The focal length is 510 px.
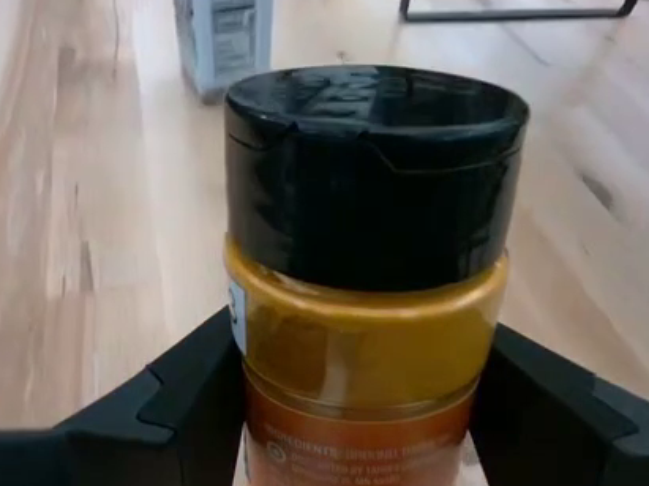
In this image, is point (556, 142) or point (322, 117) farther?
point (556, 142)

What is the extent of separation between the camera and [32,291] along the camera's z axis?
0.196 meters

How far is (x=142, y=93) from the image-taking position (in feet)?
0.932

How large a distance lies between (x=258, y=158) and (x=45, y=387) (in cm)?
15.2

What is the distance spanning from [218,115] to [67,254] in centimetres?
11.4

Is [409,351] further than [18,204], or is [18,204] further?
[18,204]

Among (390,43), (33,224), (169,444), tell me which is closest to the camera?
(169,444)

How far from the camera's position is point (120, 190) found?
23.5 centimetres

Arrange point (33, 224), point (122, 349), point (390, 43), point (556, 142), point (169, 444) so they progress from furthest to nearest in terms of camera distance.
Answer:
point (390, 43) > point (556, 142) > point (33, 224) > point (122, 349) > point (169, 444)

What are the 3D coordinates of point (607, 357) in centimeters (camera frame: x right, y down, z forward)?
(11.3, 4.6, 20.8)

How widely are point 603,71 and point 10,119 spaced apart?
1.232 ft

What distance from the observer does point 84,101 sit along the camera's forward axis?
0.274m

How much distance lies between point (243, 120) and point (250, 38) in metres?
0.220

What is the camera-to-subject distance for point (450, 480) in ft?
0.288

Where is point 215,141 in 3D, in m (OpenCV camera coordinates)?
(-0.057, -0.053, 0.265)

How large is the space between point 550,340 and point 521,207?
0.076 m

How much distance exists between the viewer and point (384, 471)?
7.6 cm

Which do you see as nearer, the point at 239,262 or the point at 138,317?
the point at 239,262

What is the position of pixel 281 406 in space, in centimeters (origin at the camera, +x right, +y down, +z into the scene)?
(-0.6, 2.4, 7.5)

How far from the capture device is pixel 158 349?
0.187 meters

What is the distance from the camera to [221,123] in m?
0.275

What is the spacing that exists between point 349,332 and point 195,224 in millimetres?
173

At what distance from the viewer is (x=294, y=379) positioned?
0.236ft
